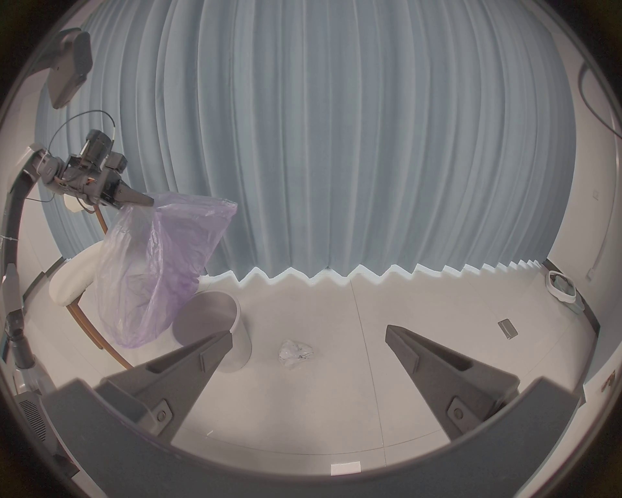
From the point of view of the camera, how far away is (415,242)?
764mm

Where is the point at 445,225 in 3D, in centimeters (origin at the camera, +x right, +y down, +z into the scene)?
(67.7, -12.8, 69.8)

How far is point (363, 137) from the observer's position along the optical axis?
1.704ft

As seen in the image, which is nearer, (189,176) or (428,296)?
(189,176)

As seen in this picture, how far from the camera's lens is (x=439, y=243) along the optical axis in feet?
2.48

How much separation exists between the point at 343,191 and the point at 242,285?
694mm

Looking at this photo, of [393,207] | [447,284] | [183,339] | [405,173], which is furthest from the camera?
[447,284]

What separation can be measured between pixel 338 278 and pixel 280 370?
0.53m

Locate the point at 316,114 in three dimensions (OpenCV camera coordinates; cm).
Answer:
(1.9, -48.5, 49.2)

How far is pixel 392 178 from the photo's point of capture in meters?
0.60

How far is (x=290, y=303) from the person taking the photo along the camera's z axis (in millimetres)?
759

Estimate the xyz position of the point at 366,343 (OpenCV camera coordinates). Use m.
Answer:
(0.216, 0.354, 0.578)

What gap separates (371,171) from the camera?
2.047 feet

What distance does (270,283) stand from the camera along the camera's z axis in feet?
2.85

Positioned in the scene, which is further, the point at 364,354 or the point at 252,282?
the point at 252,282

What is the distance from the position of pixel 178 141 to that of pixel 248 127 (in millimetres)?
324

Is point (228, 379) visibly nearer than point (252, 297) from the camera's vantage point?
Yes

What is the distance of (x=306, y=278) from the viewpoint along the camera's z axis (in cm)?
89.0

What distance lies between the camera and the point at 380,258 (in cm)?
80.4

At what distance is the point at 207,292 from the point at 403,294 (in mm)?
854

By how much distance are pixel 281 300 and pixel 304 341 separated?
0.24 m

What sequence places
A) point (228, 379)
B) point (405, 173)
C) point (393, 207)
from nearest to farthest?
1. point (228, 379)
2. point (405, 173)
3. point (393, 207)

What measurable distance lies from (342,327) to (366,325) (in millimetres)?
103
